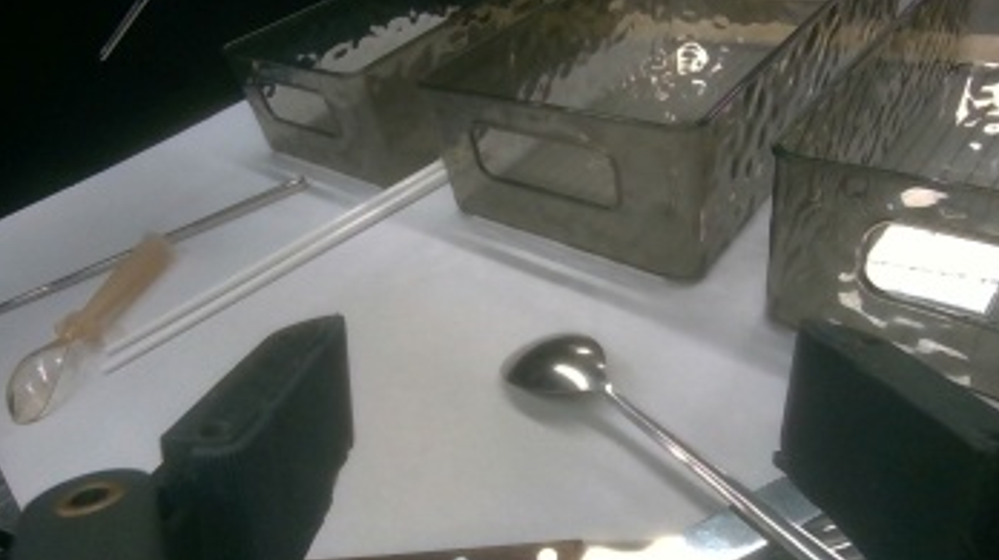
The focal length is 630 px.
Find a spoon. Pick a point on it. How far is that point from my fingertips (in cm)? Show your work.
Where the fingertips would meet: pixel (559, 347), depth ~ 11.2 cm
Spoon: pixel (38, 380), depth ~ 31.5 cm
Forward = object depth - fingertip depth = 31.5 - 11.2 = 20.3 cm
Right of the fingertips ~ -24.9 cm
Down from the fingertips ~ 2.9 cm
Straight-line distance = sqrt(forward**2 + right**2 + down**2) = sqrt(20.3**2 + (-24.9)**2 + 2.9**2) = 32.3 cm
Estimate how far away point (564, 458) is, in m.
0.222
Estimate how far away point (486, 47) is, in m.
0.338
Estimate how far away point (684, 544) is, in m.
0.181
